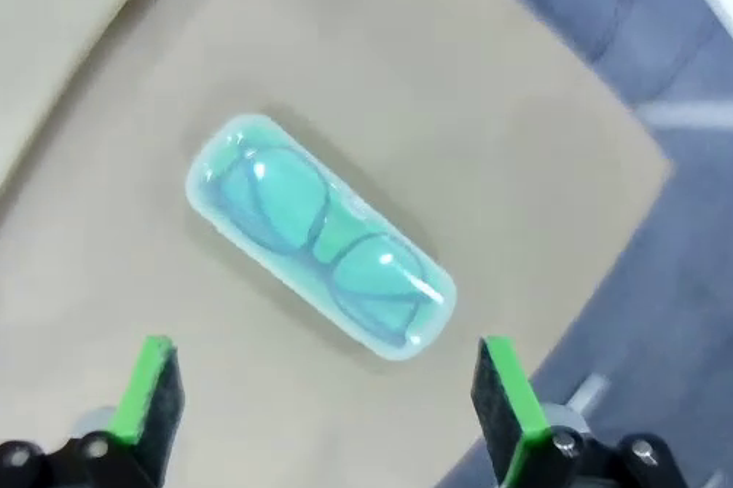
Question: Measured side to side, is the mint green case at pixel (x=255, y=184) larger than 0.1 m? (yes/no)
Answer: No.

Question: Estimate the distance from the camera to the mint green case at pixel (x=255, y=184). Tell me briefly.
Answer: That's 0.26 m.

Question: Tell me how long the mint green case at pixel (x=255, y=184) is, end to end. Tell me briefly.
Answer: close to 0.16 m

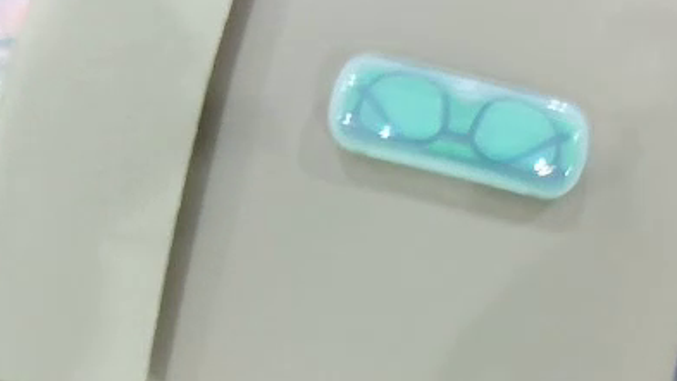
Question: Estimate the distance from the camera to the cardboard box at pixel (x=78, y=192). Tell me briefly.
Answer: That's 0.34 m.

